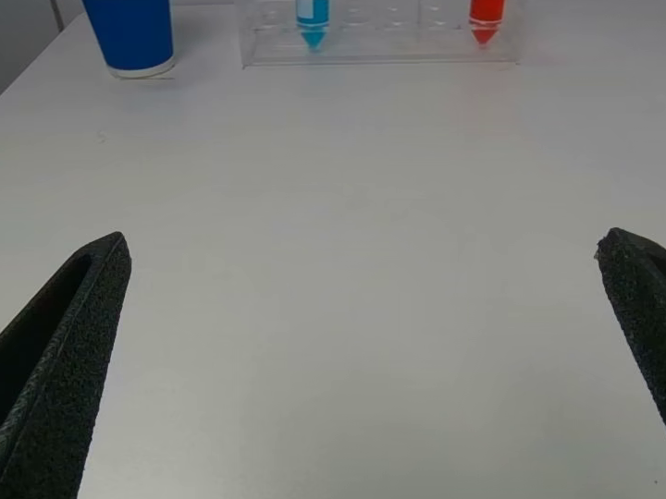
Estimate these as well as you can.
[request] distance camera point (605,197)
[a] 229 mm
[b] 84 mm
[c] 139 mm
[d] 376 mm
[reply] [d] 376 mm
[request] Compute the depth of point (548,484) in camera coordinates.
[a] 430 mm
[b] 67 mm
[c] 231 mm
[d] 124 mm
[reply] [c] 231 mm
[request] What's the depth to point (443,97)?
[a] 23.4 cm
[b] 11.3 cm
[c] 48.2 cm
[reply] [c] 48.2 cm
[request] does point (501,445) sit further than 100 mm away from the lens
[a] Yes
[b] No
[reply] [a] Yes
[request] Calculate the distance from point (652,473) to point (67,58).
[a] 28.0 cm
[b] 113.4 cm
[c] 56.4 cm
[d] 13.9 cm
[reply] [c] 56.4 cm
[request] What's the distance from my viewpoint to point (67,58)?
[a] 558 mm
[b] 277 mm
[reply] [a] 558 mm
